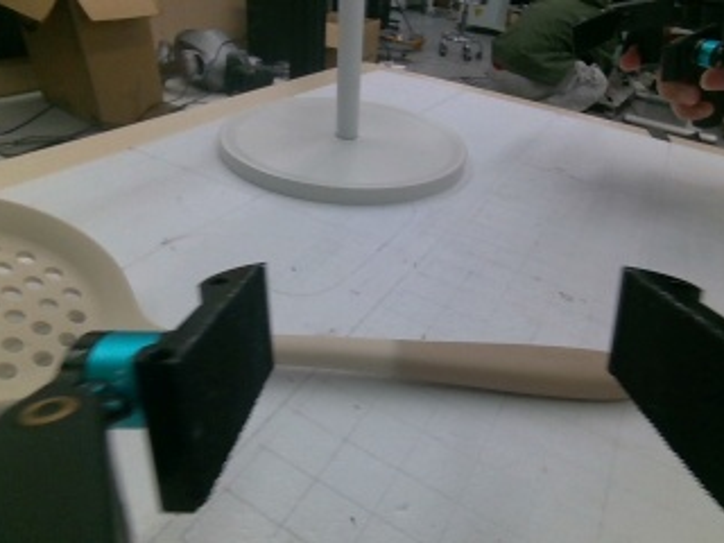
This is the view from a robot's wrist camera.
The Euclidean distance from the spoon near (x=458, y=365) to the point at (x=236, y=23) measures 3.143 m.
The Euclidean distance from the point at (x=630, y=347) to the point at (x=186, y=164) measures 0.356 m.
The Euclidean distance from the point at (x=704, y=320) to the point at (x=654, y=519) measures 0.135 m.
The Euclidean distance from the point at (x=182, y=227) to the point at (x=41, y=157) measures 0.153 m.
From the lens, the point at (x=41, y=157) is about 0.373 m away.
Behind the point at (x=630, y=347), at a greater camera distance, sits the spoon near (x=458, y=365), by 0.115 m.
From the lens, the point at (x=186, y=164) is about 0.382 m away.
